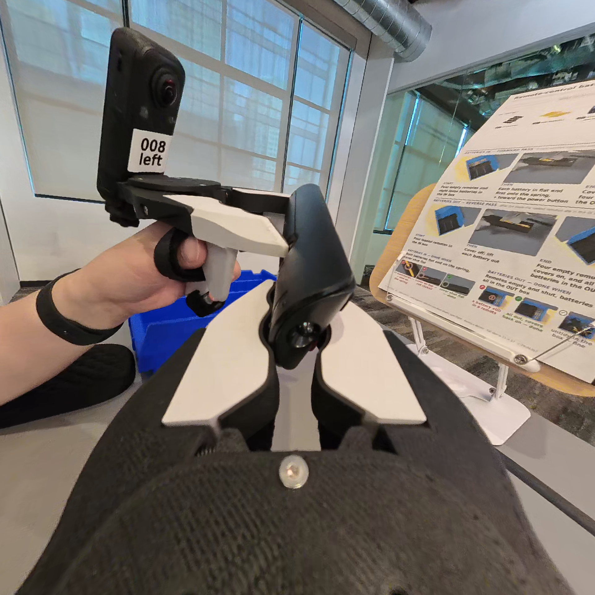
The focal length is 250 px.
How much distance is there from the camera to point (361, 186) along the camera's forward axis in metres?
3.26

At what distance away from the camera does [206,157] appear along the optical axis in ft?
8.45

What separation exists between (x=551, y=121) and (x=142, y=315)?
29.86 inches

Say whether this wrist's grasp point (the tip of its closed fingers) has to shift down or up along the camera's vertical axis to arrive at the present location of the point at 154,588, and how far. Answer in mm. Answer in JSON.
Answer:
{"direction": "down", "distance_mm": 50}

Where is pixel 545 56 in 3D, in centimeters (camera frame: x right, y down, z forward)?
(238.6, -232.1, 240.1)

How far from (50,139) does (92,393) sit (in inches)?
106.87

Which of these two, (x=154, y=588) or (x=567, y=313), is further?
(x=567, y=313)

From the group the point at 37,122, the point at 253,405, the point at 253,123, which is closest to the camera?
the point at 253,405

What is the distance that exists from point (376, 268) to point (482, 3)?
333.1 centimetres

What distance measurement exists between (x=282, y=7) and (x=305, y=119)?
0.92m

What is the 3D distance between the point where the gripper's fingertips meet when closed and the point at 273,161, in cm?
325.1

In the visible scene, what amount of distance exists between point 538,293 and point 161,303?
42.5 centimetres

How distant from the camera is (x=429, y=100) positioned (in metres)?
3.79

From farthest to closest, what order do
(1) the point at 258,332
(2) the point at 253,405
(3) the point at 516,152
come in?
(3) the point at 516,152, (1) the point at 258,332, (2) the point at 253,405

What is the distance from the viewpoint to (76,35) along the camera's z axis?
6.060 ft

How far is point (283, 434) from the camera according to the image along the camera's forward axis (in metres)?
0.32

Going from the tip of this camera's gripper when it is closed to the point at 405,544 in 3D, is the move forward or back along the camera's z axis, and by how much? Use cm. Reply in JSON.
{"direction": "back", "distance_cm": 10.4}

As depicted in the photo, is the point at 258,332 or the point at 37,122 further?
the point at 37,122

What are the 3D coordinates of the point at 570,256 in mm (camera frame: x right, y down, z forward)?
(324, -48, 296)

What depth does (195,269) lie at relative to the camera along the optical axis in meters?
0.17

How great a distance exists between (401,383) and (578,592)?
336 mm

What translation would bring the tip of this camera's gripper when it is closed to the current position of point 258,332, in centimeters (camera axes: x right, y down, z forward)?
(-1.3, 1.9, -5.2)

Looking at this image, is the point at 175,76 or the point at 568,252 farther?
the point at 568,252

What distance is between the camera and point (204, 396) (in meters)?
0.07

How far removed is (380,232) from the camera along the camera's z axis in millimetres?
4307

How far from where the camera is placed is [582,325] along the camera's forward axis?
0.899 ft

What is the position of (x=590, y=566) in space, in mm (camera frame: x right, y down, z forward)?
(270, 248, 230)
